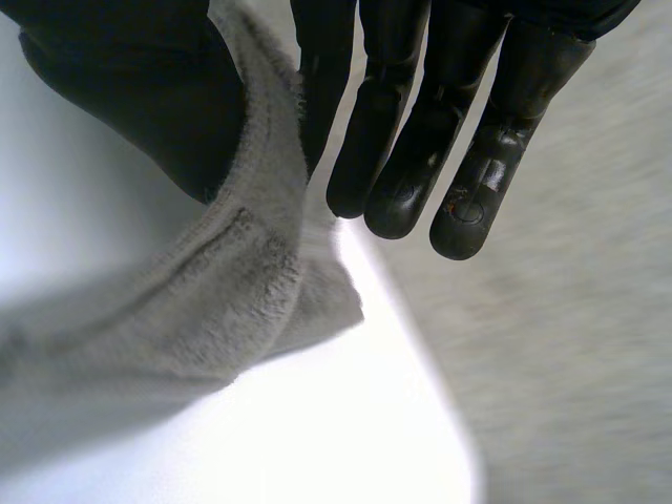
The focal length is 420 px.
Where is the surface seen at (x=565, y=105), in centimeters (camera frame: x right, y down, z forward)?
(30.3, -18.6, 53.3)

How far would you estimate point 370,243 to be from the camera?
653mm

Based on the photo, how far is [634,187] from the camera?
1.688 ft

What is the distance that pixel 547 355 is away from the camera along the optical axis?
0.585 meters

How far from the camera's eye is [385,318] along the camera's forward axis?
0.587 m

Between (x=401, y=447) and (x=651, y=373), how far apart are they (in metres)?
0.348

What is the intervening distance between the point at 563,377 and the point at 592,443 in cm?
10.0

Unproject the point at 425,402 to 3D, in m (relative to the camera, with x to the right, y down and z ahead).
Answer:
(0.130, 0.214, 0.573)

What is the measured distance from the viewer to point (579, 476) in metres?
0.590

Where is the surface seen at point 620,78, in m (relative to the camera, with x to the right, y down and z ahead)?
(0.355, -0.211, 0.506)

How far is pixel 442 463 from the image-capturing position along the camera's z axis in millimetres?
537

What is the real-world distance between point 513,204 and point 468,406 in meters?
0.319

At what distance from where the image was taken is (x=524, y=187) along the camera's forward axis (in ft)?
1.861

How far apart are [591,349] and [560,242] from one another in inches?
6.04

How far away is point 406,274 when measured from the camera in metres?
0.656

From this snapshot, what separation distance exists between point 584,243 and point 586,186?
0.245 ft

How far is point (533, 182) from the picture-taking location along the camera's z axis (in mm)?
562

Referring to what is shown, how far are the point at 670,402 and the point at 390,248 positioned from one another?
42.0 centimetres
